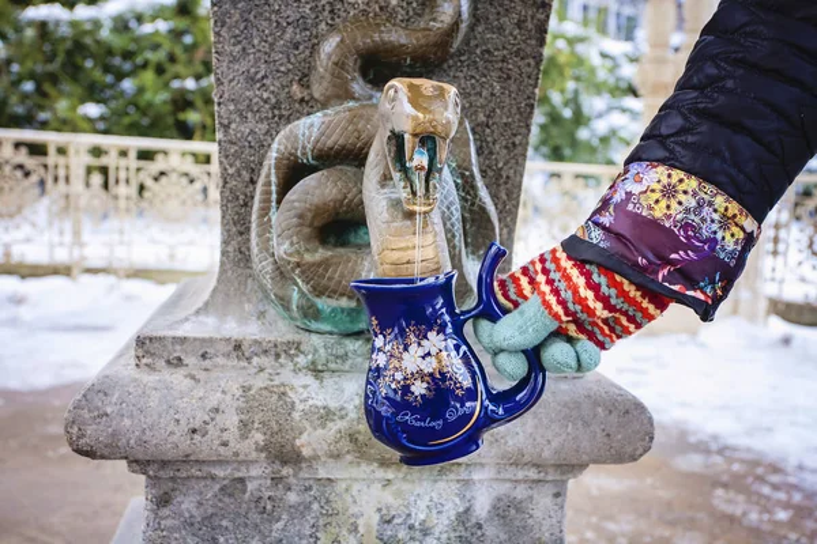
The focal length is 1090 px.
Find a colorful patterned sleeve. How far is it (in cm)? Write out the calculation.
Location: (669, 235)
Endpoints: (593, 212), (745, 259)
Span in the image = sqrt((745 - 593)^2 + (259 - 212)^2) = 159 px
Real span ≈ 10.4 cm
Depth = focal length * real span / span in the image = 1090 * 10.4 / 159 = 71.3 cm
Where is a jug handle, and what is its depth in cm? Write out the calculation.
Location: (493, 313)
Endpoints: (488, 248), (518, 416)
Span in the image = sqrt((518 - 488)^2 + (416 - 248)^2) = 171 px
Real span ≈ 11.9 cm
Depth = focal length * real span / span in the image = 1090 * 11.9 / 171 = 75.9 cm
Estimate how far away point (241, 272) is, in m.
1.04
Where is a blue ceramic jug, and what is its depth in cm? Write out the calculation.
Location: (436, 366)
Endpoints: (422, 279), (450, 459)
Span in the image = sqrt((450 - 422)^2 + (459 - 279)^2) = 182 px
Real span ≈ 12.6 cm
Depth = focal length * real span / span in the image = 1090 * 12.6 / 182 = 75.5 cm
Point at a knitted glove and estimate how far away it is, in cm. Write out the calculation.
Location: (564, 314)
Endpoints: (475, 333), (669, 298)
Span in the image = sqrt((669 - 475)^2 + (333 - 298)^2) = 197 px
Real span ≈ 13.2 cm
Depth = focal length * real span / span in the image = 1090 * 13.2 / 197 = 73.0 cm
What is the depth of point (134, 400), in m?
0.90
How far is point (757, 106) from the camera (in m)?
0.70
